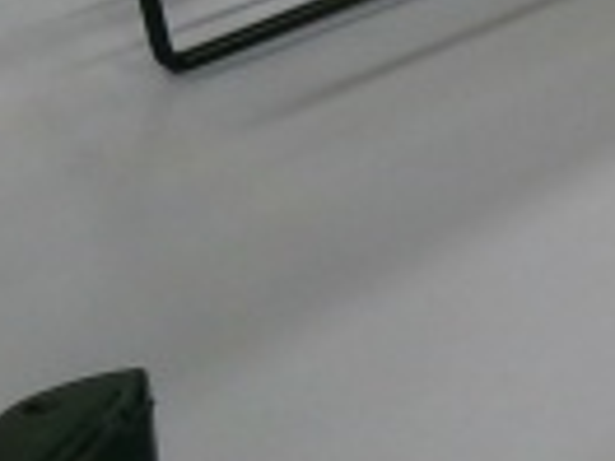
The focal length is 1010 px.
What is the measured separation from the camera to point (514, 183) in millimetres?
206

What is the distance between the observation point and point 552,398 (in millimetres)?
167

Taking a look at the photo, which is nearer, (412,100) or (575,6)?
(412,100)

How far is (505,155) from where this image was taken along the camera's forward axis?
0.212m

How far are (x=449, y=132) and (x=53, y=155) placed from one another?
80 mm

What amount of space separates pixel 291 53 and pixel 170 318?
0.080 metres

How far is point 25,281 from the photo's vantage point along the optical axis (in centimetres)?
19.3

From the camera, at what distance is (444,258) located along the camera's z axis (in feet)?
0.630

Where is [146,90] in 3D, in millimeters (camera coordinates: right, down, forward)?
(-33, -29, 231)

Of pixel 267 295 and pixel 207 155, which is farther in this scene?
pixel 207 155

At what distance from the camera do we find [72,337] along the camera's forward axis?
183 millimetres

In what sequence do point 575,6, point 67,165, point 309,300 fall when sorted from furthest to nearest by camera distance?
1. point 575,6
2. point 67,165
3. point 309,300

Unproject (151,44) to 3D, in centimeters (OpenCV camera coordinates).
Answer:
(-3.3, -4.1, 24.2)

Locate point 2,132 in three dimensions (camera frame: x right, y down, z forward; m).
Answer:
(-0.060, -0.019, 0.223)

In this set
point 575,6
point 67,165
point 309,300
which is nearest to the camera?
point 309,300

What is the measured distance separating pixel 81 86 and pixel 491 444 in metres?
0.124

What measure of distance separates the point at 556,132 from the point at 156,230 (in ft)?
0.281

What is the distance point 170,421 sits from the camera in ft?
0.557

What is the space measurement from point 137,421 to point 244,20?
16.9 centimetres

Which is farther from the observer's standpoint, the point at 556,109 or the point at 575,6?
the point at 575,6

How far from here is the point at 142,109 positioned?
0.227m

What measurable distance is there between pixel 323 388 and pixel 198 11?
0.114m

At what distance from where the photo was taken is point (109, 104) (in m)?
0.228
